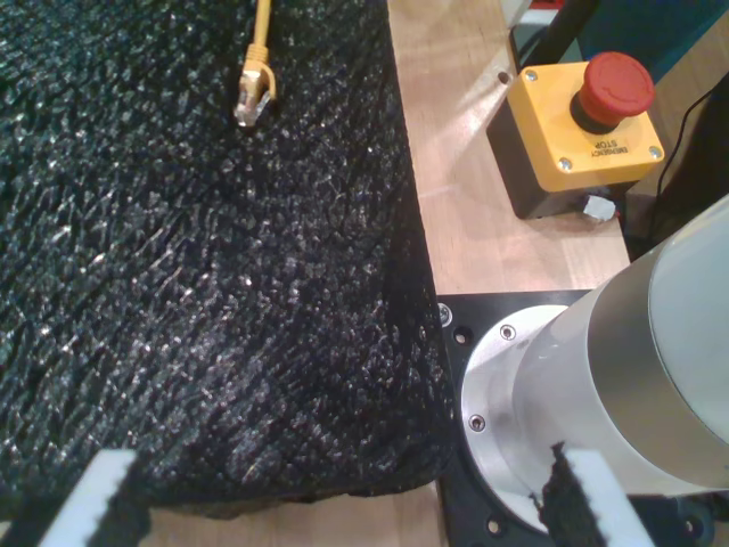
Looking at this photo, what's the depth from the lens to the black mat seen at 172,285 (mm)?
263 mm
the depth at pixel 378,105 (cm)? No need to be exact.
33 cm
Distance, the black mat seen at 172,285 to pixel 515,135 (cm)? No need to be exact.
23 cm
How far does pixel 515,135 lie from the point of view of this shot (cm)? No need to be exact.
40 cm
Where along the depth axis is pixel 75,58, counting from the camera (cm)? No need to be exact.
30 cm
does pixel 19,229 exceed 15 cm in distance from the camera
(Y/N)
Y
